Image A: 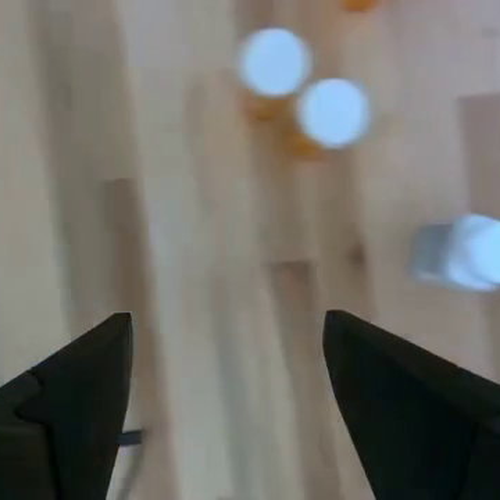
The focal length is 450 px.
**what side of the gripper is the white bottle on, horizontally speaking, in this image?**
Right.

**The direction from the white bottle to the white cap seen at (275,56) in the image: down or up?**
Up.

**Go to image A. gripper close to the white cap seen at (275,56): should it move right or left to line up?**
Right.

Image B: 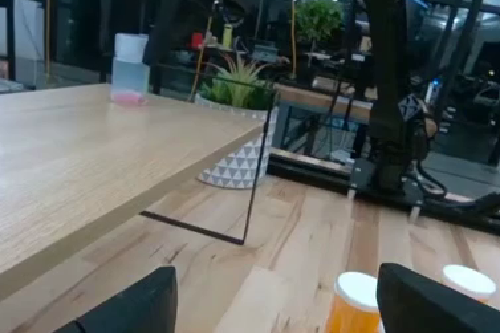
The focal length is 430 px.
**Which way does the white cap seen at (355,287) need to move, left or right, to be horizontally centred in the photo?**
Left.

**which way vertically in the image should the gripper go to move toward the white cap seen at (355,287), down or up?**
Down.

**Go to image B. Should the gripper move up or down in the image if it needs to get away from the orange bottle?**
Up.

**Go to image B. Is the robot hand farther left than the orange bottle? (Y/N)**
Y.

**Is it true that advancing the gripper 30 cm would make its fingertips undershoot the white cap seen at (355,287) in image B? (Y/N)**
N.

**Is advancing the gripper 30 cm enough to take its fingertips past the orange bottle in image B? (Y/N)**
Y.

